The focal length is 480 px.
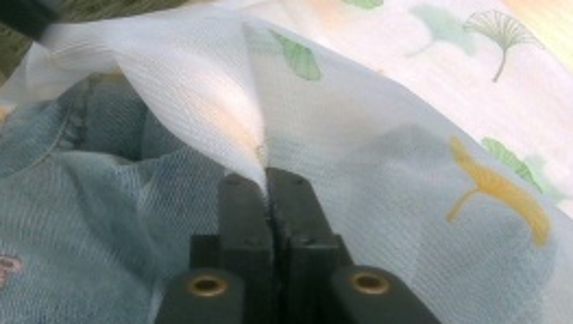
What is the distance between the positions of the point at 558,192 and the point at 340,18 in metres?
0.176

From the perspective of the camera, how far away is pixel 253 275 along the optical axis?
0.258 feet

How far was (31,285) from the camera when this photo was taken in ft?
0.372

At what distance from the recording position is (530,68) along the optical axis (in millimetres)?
357

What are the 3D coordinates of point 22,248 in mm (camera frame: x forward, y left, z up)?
(120, 72, -24)

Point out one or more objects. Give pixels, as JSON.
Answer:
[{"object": "white leaf-printed mesh bag", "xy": [410, 133]}]

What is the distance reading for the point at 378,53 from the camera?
0.335 metres

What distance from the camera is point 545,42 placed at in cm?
37.6

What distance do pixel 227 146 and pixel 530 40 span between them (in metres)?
0.331

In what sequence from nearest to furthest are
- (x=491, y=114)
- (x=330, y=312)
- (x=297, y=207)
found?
(x=330, y=312)
(x=297, y=207)
(x=491, y=114)

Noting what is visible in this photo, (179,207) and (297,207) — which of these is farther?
(179,207)

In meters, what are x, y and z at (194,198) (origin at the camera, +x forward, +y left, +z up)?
(0.129, 0.025, -0.010)

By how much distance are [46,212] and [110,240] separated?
2.1 centimetres

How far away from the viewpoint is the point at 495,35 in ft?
1.208

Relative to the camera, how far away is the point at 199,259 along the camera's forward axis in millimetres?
81

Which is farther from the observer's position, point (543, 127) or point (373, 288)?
point (543, 127)

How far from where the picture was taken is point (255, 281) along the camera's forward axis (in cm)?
7.9

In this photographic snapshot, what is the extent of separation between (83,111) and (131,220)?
0.186 feet
